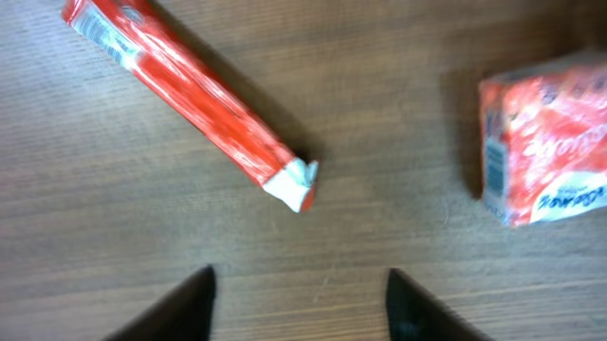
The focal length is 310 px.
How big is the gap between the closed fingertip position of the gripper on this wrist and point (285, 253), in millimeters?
100

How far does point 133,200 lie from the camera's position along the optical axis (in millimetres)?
181

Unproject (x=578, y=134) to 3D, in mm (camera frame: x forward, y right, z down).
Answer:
(127, 116, -15)

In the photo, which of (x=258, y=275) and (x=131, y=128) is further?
(x=258, y=275)

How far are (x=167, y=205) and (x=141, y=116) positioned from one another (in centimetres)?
5.4

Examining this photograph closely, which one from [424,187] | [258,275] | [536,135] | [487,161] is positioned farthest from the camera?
[258,275]

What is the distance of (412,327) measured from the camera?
0.072 m

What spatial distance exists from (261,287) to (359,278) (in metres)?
0.065

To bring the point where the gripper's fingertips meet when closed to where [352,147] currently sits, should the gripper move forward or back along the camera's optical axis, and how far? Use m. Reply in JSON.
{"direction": "forward", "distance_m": 0.070}

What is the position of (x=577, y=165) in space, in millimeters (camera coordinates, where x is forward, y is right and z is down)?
(133, 121, -2)

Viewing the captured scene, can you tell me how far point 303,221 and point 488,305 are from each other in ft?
0.464

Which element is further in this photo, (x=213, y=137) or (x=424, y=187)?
(x=424, y=187)

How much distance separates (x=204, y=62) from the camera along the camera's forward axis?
149 millimetres

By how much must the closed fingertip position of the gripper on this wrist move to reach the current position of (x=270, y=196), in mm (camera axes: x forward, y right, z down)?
(83, -17, -19)

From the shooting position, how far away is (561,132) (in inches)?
5.02

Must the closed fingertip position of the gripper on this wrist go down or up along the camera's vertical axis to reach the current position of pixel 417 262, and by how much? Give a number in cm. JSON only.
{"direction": "down", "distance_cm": 2.4}

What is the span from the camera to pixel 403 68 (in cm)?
14.8

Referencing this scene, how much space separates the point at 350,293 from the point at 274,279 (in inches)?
2.02

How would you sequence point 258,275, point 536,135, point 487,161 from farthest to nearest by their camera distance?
point 258,275
point 487,161
point 536,135

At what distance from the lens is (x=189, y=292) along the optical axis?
7.4cm

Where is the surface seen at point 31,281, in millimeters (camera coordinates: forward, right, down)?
(209, -184, 77)

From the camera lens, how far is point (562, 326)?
21.1 cm

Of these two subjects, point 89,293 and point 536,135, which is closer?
point 536,135

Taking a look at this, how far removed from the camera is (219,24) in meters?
0.143

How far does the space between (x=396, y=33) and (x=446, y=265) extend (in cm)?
14.2

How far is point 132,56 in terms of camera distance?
138mm

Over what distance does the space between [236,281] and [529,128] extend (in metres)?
0.183
